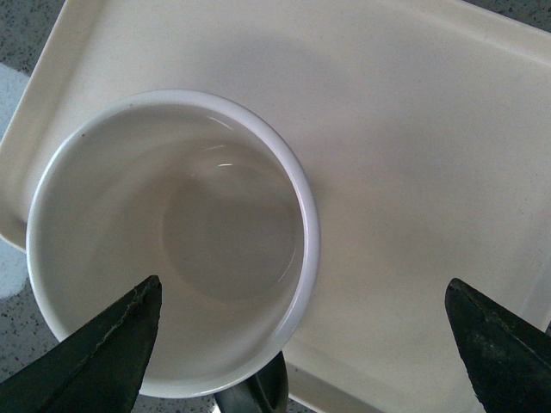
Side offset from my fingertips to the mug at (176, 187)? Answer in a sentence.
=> To line the gripper up with the mug, it needs to move 6cm to the left.
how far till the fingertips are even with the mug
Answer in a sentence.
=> Ignoring sideways offset, the mug is ahead of the fingertips along the gripper's pointing direction by 9cm.
